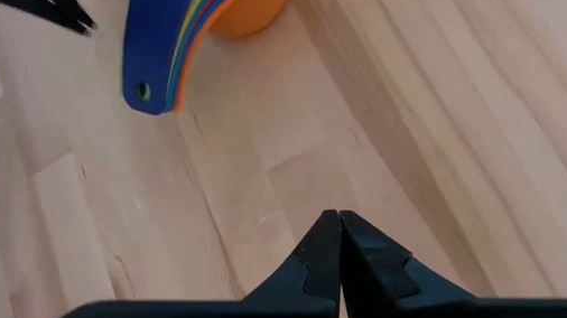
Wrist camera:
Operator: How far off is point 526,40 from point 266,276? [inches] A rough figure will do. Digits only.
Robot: 8
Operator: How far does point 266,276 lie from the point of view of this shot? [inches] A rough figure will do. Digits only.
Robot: 9
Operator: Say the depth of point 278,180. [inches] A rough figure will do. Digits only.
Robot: 9
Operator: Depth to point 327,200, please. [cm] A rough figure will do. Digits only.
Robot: 23
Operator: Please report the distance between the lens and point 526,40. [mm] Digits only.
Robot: 201
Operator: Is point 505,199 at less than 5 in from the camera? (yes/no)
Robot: no
